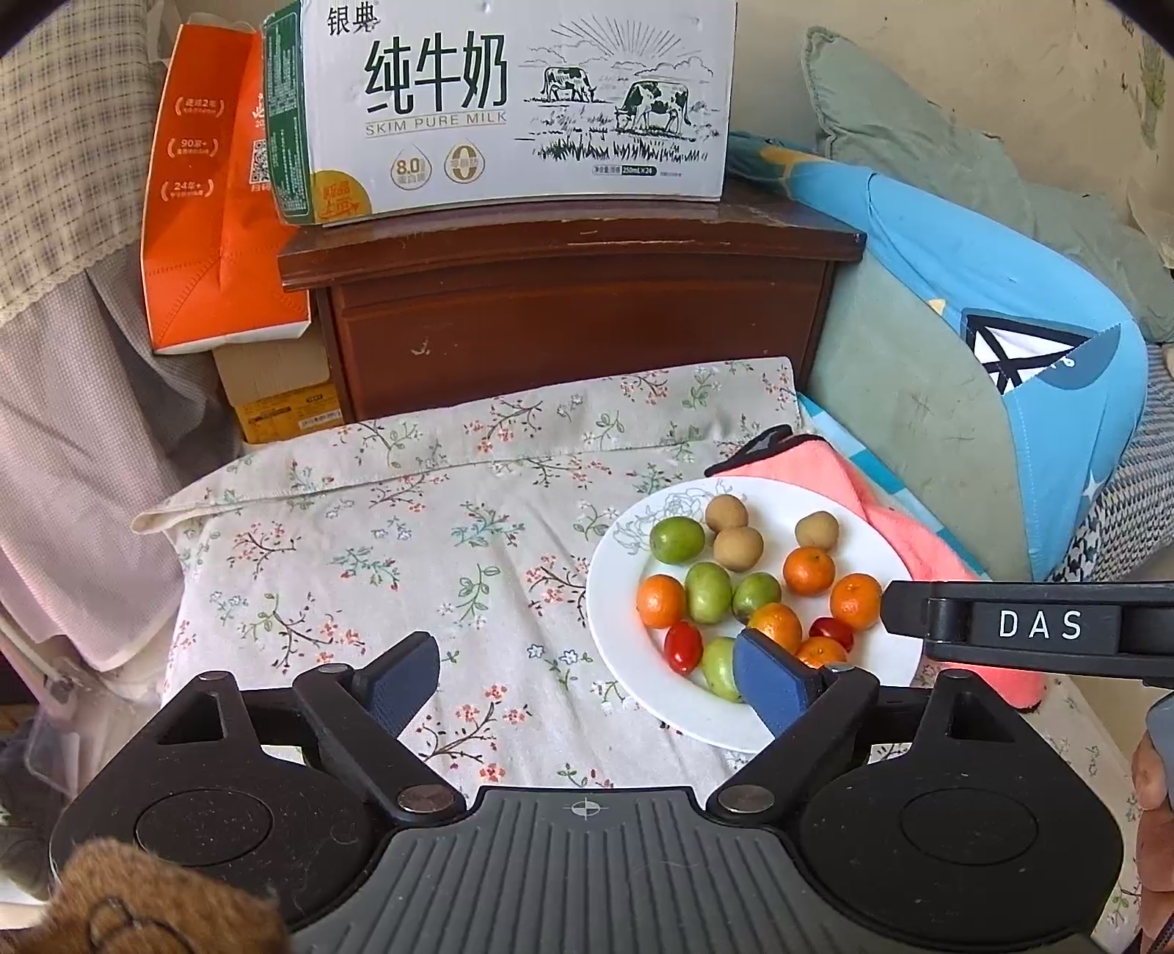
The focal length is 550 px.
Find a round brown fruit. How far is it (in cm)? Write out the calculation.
Pixel: (739, 544)
Endpoints: (713, 549), (763, 549)
Apparent span = 763 - 713 = 50 px
Physical span ≈ 3.1 cm
Distance from the camera = focal length * physical span / apparent span = 550 * 3.1 / 50 = 34.1 cm
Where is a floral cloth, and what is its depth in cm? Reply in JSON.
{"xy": [458, 525], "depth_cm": 36.0}
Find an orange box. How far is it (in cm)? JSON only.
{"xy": [213, 233], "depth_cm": 36.2}
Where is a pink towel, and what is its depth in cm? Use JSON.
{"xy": [808, 461], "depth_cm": 37.2}
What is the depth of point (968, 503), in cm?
36.5
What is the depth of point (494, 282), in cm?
37.5
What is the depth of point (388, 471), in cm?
39.3
